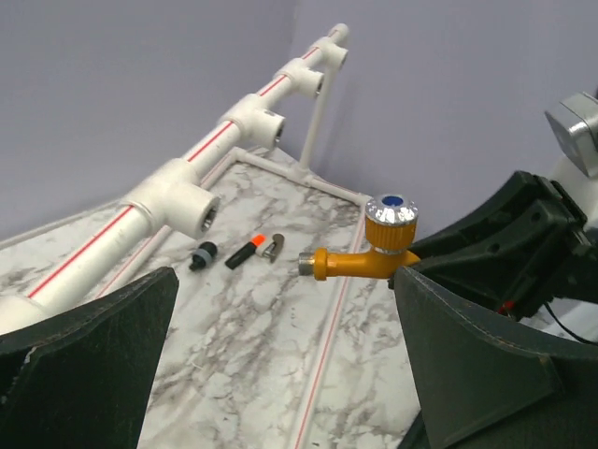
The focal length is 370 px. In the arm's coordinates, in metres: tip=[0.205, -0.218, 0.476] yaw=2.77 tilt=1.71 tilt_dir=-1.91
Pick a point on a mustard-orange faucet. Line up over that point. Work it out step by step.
Mustard-orange faucet: at (391, 215)
Where the gripper would land: below the image
Error right in the image ≈ 0.077 m
Error up in the image ≈ 0.098 m
Image right, in the arm's axes = (cos(yaw), sin(yaw)) = (cos(2.77), sin(2.77)) = (-0.932, 0.363)
Image up, in the arm's axes = (-sin(yaw), cos(yaw)) = (-0.363, -0.932)
Move = error right × image right + error up × image up = 0.077 × (-0.932, 0.363) + 0.098 × (-0.363, -0.932) = (-0.107, -0.063) m
Target = tip + move = (0.205, -0.218) + (-0.107, -0.063) = (0.098, -0.281) m
Distance to move = √((-0.107)² + (-0.063)²) = 0.124 m
Lined up before moving (within 0.02 m)? 0.124 ≥ 0.02, so no
